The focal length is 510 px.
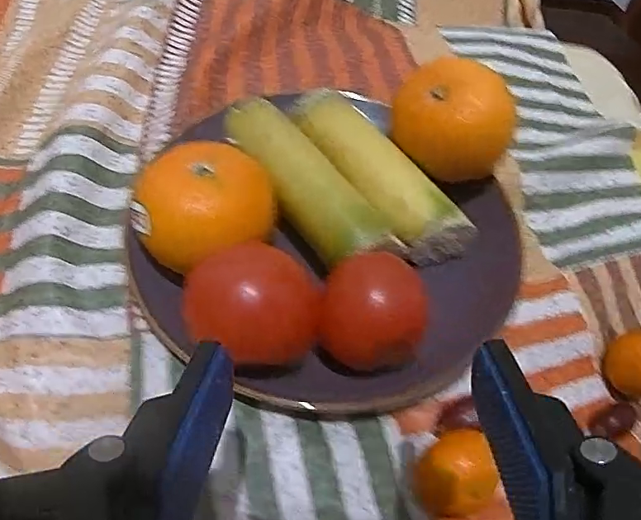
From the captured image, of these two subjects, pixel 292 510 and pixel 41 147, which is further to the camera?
pixel 41 147

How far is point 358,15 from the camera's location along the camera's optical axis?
0.393 m

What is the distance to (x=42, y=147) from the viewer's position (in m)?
0.251

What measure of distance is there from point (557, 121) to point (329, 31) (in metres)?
0.188

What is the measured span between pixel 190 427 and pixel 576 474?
0.068 meters

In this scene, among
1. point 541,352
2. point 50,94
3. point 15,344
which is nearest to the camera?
point 15,344

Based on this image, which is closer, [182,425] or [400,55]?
[182,425]

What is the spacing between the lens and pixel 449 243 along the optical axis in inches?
9.24

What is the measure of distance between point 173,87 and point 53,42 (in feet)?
0.361

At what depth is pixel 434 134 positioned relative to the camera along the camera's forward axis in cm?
23.6

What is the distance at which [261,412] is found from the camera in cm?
19.5

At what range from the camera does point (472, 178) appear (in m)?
0.253

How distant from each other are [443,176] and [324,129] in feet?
0.216

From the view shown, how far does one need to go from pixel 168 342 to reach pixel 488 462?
131 millimetres

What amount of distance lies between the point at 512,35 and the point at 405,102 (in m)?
0.221

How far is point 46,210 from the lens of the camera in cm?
22.4

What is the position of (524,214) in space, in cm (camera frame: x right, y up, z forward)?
(12.1, 2.6, 28.4)

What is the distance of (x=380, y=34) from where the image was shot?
36.7 cm

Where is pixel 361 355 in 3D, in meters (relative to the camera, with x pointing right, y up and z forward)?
(0.015, -0.035, 0.186)

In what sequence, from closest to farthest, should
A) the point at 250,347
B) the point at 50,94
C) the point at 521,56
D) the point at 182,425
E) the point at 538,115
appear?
the point at 182,425 < the point at 250,347 < the point at 50,94 < the point at 538,115 < the point at 521,56

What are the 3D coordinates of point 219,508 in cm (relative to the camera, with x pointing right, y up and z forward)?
(-3.9, -9.3, 17.1)

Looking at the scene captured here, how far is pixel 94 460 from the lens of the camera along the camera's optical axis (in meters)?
0.075
